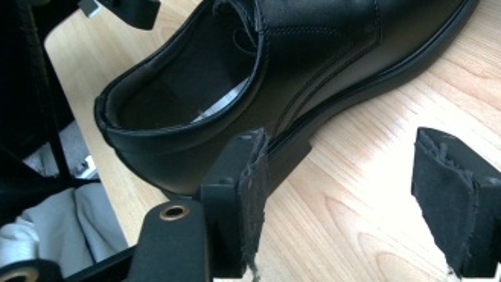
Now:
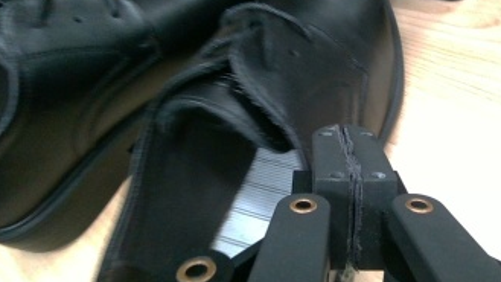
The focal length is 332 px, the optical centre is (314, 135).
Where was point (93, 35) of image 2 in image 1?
[327, 13]
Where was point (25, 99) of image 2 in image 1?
[264, 74]
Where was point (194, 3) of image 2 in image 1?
out of view
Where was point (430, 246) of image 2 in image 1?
on the gripper
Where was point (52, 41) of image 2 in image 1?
[294, 16]
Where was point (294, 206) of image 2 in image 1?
on the gripper
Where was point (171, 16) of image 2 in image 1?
[395, 1]
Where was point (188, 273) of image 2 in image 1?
on the gripper
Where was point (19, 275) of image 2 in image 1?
hidden
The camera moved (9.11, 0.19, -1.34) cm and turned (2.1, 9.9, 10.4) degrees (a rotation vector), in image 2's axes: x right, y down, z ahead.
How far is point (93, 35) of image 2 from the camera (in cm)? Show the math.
Same point in image 1: (327, 13)
Lens distortion: small
Without the rotation = (327, 13) rotated by (-2.1, -9.9, -10.4) degrees = (249, 30)
Disparity in x = 249 - 93 = 156 px
Pixels from centre = 249 - 314 = -65 px
Depth = (focal length * move right - pixels from centre * move ahead) / disparity = (332 * 9.11 - (-65) * (-1.34)) / 156 = (3024.52 - 87.1) / 156 = 2937.42 / 156 = 18.8 cm
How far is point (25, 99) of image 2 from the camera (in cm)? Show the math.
Same point in image 1: (264, 74)
Lens distortion: small
Without the rotation = (264, 74) rotated by (-2.1, -9.9, -10.4) degrees = (194, 100)
Disparity in x = 194 - 25 = 169 px
Pixels from centre = 194 - 314 = -120 px
Depth = (focal length * move right - pixels from centre * move ahead) / disparity = (332 * 9.11 - (-120) * (-1.34)) / 169 = (3024.52 - 160.8) / 169 = 2863.72 / 169 = 16.9 cm
